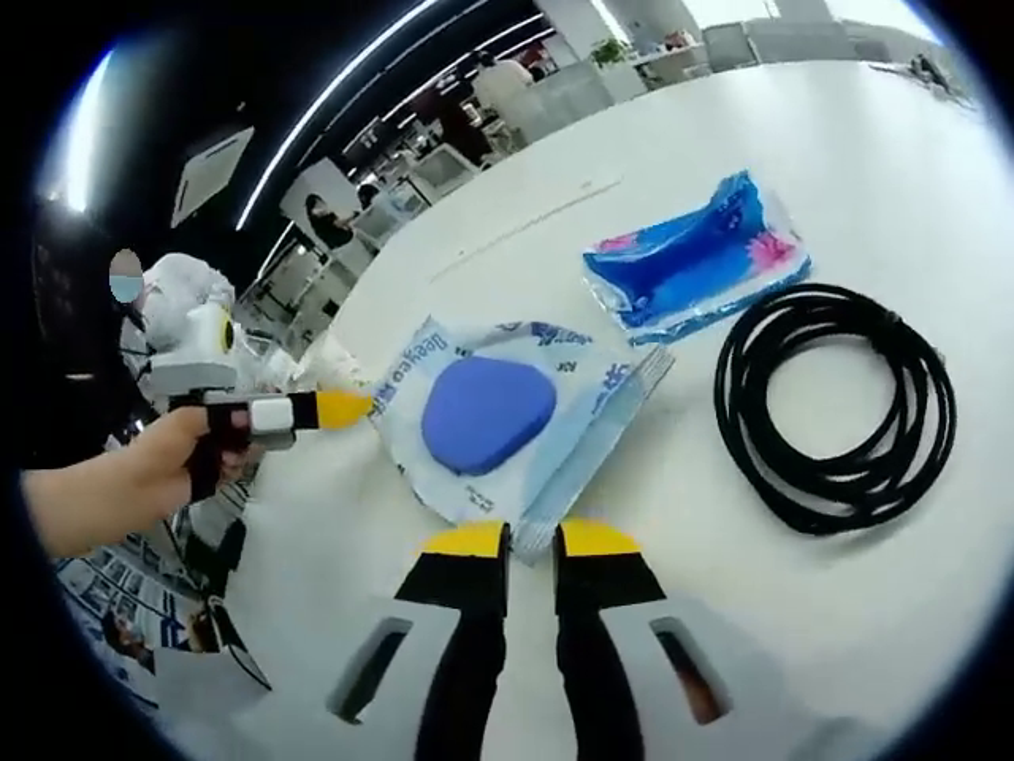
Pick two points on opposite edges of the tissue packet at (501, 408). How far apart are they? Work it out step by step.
Actual span ≈ 12.9 cm
Endpoints: (432, 510), (556, 327)
Apparent span = √((556 − 432)² + (510 − 327)²) = 221 px
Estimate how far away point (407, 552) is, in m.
0.18
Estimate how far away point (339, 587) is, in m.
0.19
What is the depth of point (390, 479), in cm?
23.8
